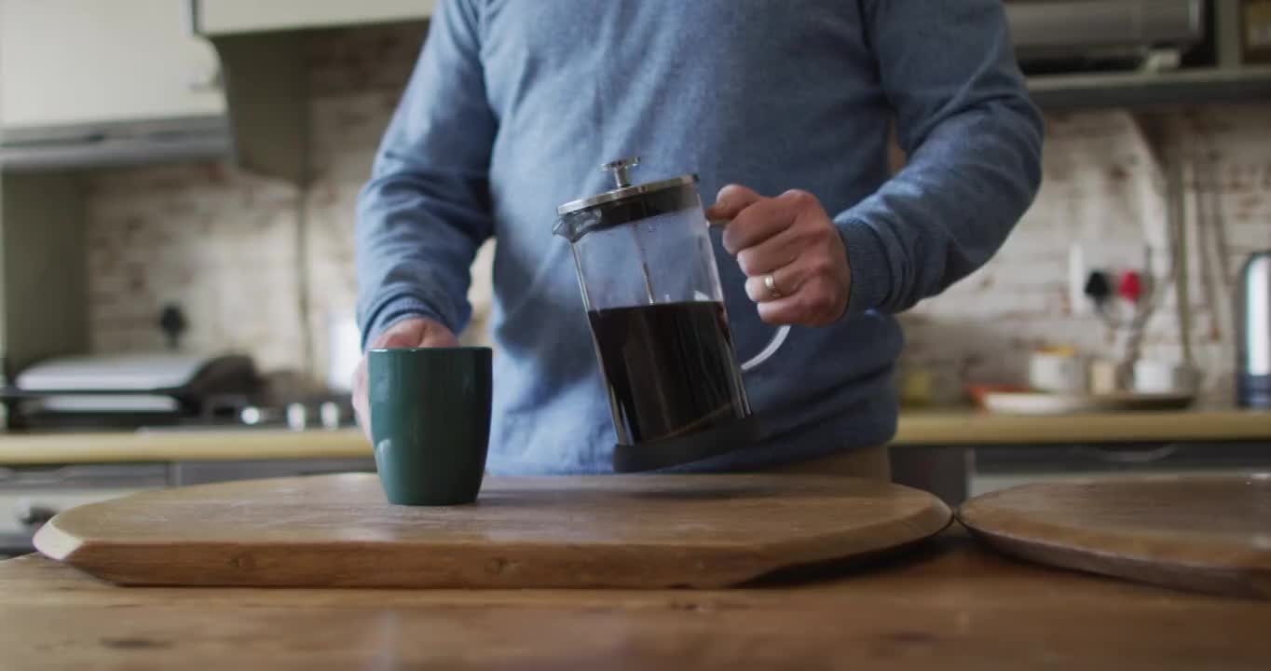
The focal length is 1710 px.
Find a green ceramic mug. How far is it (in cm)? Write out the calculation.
Pixel: (430, 422)
Edge pixels: (429, 349), (431, 505)
Size in pixels = sqrt((431 - 429)^2 + (505 - 349)^2) = 156 px
Physical size ≈ 10.8 cm
Depth = focal length * physical size / size in pixels = 1710 * 10.8 / 156 = 118.4 cm
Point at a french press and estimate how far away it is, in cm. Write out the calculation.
Pixel: (661, 321)
Edge pixels: (618, 160), (697, 460)
Size in pixels = sqrt((697 - 618)^2 + (460 - 160)^2) = 310 px
Physical size ≈ 22.6 cm
Depth = focal length * physical size / size in pixels = 1710 * 22.6 / 310 = 124.7 cm
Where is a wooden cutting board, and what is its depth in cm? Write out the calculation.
Pixel: (487, 531)
Edge pixels: (35, 544), (945, 519)
Size in pixels = sqrt((945 - 35)^2 + (544 - 519)^2) = 910 px
Physical size ≈ 55.1 cm
Depth = focal length * physical size / size in pixels = 1710 * 55.1 / 910 = 103.5 cm
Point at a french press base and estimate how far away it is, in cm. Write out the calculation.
Pixel: (688, 446)
Edge pixels: (614, 464), (761, 430)
Size in pixels = sqrt((761 - 614)^2 + (464 - 430)^2) = 151 px
Physical size ≈ 10.8 cm
Depth = focal length * physical size / size in pixels = 1710 * 10.8 / 151 = 122.3 cm
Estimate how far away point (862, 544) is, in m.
1.008
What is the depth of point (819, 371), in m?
1.391
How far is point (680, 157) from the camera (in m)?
1.411
